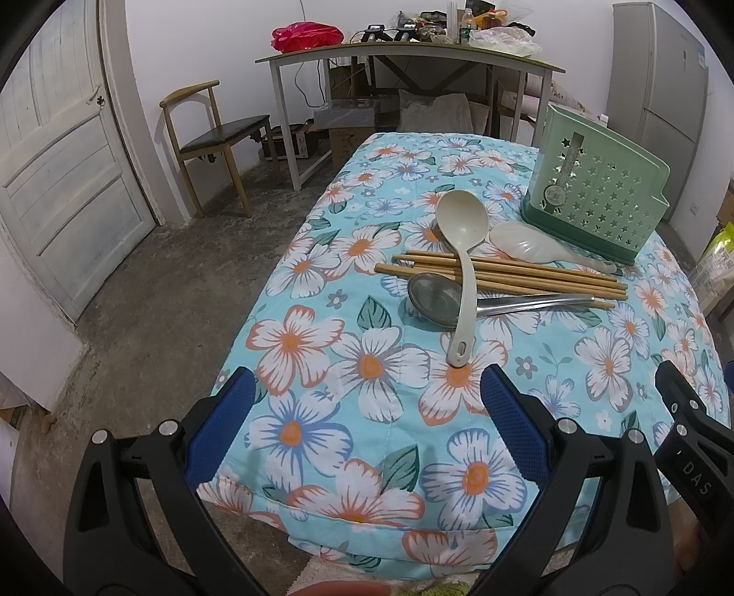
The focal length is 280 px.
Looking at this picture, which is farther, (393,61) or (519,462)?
(393,61)

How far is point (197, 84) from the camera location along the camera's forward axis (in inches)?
38.23

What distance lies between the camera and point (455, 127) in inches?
50.62

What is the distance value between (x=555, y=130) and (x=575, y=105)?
84.20 inches

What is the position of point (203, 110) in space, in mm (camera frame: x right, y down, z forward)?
(-896, -983, 1099)

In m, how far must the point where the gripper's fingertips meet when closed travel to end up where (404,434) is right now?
0.059

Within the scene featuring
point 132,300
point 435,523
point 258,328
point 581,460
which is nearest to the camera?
point 581,460

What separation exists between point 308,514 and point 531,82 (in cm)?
227.8

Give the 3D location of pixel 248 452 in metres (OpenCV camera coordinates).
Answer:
(-0.077, 0.103, 0.148)

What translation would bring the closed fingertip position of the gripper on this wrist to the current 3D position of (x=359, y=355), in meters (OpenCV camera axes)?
(-0.006, 0.008, 0.056)

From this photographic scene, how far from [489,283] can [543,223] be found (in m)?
0.143

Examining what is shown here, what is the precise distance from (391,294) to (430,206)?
0.133 metres

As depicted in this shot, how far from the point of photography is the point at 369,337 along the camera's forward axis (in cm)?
19.6

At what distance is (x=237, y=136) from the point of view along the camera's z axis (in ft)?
3.291

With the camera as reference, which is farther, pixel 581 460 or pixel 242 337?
pixel 242 337

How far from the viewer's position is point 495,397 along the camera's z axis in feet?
0.311

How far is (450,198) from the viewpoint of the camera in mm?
256

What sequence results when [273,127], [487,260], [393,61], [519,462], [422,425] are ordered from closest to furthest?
[519,462], [422,425], [487,260], [393,61], [273,127]

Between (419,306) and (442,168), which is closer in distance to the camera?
(419,306)

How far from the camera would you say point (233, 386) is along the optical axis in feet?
0.292

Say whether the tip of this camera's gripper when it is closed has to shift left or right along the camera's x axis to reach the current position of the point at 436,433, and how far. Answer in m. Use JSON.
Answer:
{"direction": "right", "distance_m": 0.041}

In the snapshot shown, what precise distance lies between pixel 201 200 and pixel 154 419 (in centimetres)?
118.7

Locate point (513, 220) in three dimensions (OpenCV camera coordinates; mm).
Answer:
(160, -79, 277)

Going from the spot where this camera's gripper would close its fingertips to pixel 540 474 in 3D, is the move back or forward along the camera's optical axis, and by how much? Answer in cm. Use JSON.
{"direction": "back", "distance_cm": 7.5}

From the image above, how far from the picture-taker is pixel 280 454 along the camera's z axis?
14.6cm

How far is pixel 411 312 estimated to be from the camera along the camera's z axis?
20.8 centimetres

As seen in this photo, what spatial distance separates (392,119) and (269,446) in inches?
58.25
